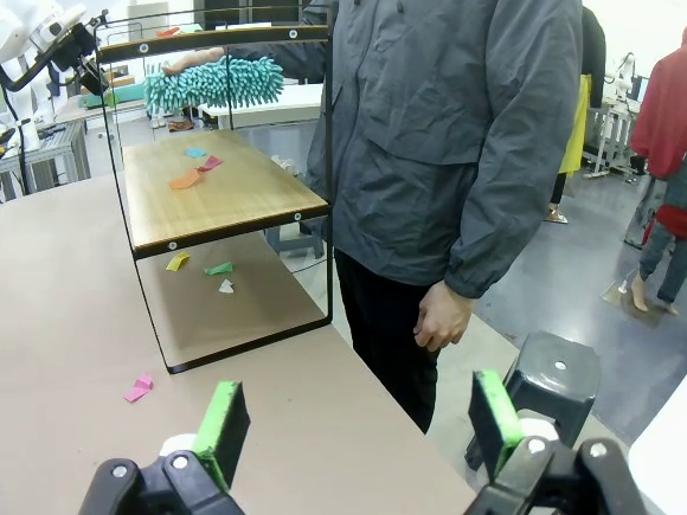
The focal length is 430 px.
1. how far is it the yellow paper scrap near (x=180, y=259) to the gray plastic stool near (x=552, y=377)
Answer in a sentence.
I get 37.2in.
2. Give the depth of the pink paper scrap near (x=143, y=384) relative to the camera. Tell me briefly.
16.7in or so.
